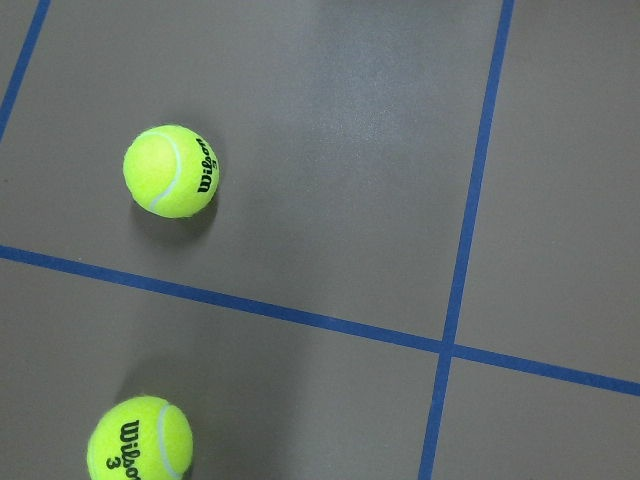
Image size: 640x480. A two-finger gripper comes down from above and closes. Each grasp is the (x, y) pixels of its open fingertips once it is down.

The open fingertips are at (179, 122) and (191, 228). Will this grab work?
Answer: Yes

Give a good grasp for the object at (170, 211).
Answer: [[132, 217], [217, 134]]

